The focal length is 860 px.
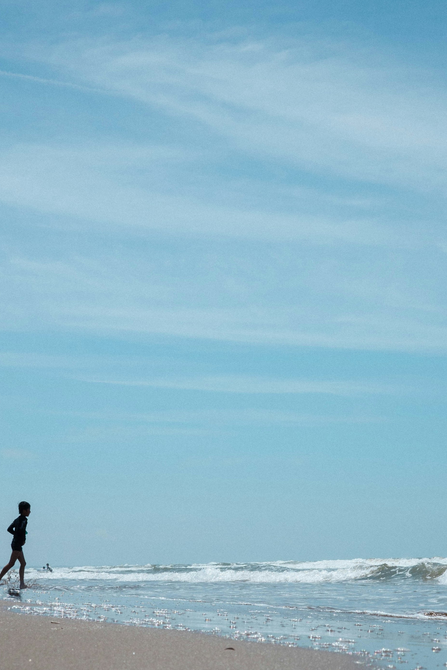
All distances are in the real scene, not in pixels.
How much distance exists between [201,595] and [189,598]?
61.4 inches

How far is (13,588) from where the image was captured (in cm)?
1910

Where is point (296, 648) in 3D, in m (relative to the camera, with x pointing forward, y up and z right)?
(7.52, -2.90, 0.66)

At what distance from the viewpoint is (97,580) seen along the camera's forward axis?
3504cm

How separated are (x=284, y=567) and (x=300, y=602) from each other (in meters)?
31.8

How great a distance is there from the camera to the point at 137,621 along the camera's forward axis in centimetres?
1008

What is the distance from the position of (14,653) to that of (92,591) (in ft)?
51.4

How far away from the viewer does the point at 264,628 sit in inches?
387

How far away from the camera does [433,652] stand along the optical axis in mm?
7779

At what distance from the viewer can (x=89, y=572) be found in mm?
52819

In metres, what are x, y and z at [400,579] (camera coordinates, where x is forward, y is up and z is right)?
(29.93, -8.98, 6.39)

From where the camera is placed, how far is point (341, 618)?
12373 millimetres

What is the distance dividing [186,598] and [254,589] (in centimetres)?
557

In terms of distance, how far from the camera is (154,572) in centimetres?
4798

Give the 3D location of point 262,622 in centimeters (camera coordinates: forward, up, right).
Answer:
(1090, -384, 51)

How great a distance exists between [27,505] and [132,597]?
302cm

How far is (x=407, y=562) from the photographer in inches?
1473

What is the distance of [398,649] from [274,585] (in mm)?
18003
